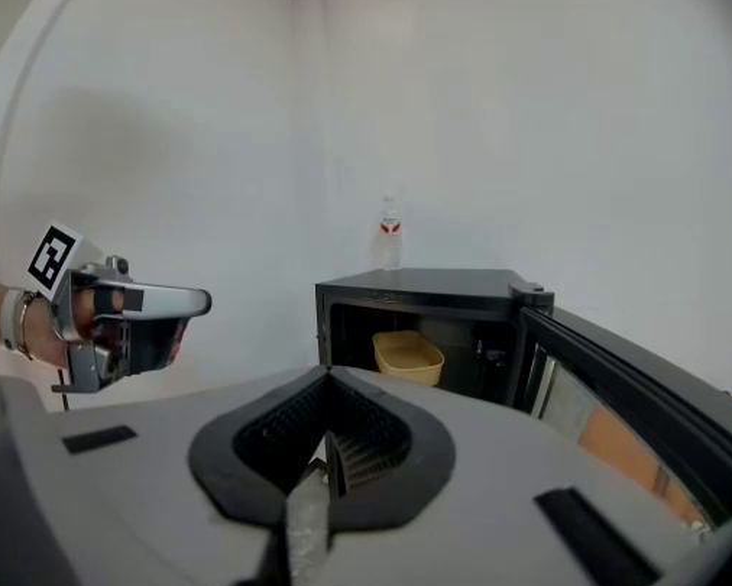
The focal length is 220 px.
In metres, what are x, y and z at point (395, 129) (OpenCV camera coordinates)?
(0.113, -0.526, 0.601)

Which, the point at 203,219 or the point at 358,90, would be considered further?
the point at 358,90

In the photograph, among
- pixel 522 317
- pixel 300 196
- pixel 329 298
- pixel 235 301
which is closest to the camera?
pixel 522 317

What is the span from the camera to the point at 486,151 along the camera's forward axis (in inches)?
19.85

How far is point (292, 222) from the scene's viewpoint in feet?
2.50

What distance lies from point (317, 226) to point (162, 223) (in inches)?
19.84

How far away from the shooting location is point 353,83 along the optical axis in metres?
0.61

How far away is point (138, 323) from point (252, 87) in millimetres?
863

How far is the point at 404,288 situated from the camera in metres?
0.36

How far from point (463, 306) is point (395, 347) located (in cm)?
24.4

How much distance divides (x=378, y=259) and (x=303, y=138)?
573 millimetres

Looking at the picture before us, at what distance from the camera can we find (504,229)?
21.27 inches

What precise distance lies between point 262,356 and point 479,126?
992 millimetres

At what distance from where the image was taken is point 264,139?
59.7cm

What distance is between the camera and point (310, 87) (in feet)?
2.16

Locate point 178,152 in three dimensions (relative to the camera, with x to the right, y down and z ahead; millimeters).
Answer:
(-486, -362, 375)

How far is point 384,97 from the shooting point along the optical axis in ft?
1.91

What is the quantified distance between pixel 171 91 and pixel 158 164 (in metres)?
0.23

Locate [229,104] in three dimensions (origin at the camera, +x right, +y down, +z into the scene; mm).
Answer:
(-421, -596, 458)

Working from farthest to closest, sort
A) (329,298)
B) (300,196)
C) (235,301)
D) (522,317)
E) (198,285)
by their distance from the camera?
(300,196) > (235,301) > (198,285) > (329,298) > (522,317)

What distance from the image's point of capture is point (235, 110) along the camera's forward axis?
48.0 cm

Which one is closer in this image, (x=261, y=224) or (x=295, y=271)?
(x=261, y=224)
